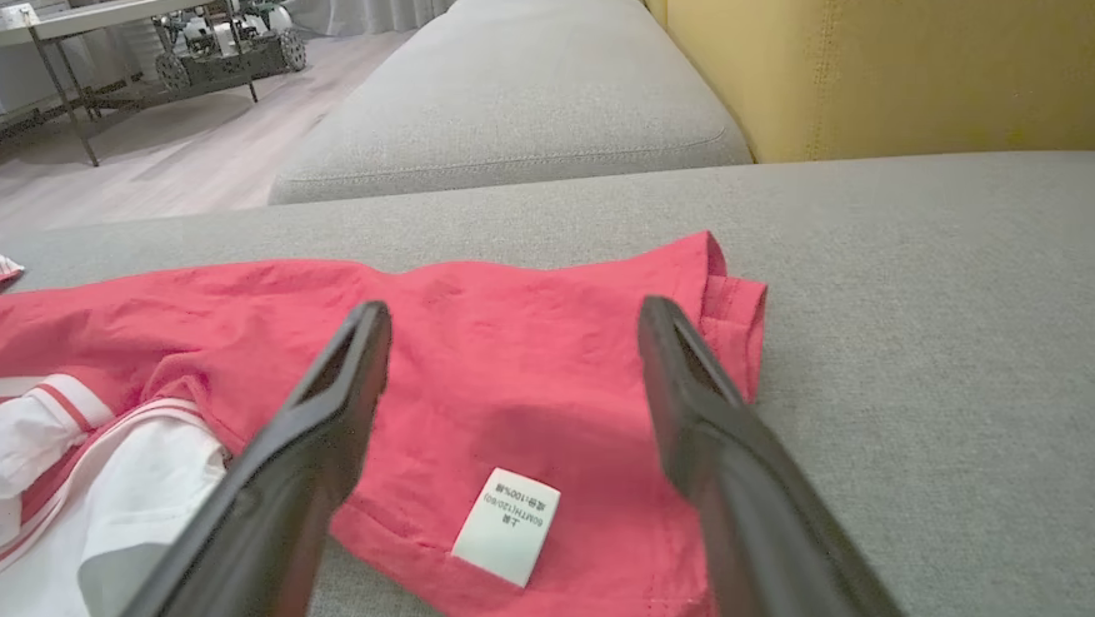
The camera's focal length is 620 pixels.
### The white sewn-in care label at (505, 525) or the red-and-white fabric garment at (503, 353), which one's closer?
white sewn-in care label

### Ignore everything else; how wide is the white sewn-in care label at (505, 525), in mm? Just the number.
25

